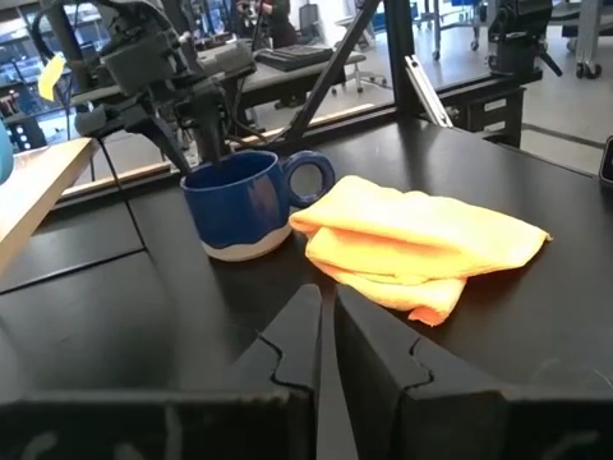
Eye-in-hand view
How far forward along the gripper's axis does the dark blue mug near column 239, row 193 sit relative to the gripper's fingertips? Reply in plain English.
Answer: Something like 28.1 centimetres.
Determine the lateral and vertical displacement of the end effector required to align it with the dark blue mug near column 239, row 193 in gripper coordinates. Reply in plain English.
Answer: You'd move 5.8 centimetres left and 4.2 centimetres down.
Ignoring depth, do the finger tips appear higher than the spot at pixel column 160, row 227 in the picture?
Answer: No.
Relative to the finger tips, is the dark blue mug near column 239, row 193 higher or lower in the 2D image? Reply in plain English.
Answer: The dark blue mug near column 239, row 193 is higher in the 2D image.
